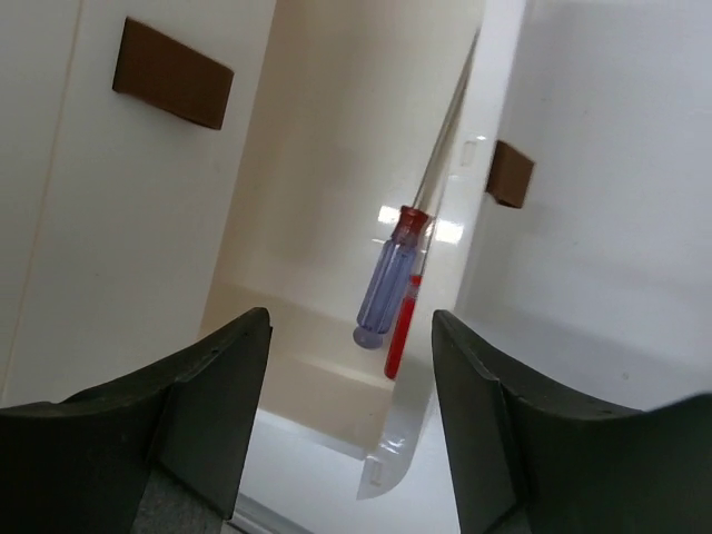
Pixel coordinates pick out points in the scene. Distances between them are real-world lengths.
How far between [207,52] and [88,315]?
94mm

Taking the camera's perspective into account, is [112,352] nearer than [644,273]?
Yes

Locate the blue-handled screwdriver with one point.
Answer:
(386, 290)

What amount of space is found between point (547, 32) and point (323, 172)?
17.9cm

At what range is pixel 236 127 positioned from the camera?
17.1cm

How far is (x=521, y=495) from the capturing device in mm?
63

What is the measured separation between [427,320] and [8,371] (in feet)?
0.41

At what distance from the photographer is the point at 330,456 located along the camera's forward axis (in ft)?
1.07

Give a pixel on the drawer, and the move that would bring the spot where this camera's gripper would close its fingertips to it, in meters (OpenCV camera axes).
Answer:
(323,167), offset (-0.018, -0.073, 0.094)

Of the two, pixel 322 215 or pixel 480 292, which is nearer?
pixel 322 215

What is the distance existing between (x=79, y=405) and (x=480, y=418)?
0.07 meters

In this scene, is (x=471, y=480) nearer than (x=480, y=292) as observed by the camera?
Yes

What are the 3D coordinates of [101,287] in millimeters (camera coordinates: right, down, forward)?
(-82, 7, 134)

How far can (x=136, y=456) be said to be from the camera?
2.51 inches

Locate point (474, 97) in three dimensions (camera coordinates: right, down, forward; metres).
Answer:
(0.038, -0.059, 0.153)

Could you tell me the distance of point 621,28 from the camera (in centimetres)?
26.8

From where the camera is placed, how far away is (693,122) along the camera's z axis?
255 millimetres

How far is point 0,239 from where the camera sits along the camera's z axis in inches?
4.09

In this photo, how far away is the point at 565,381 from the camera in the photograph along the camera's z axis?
277mm
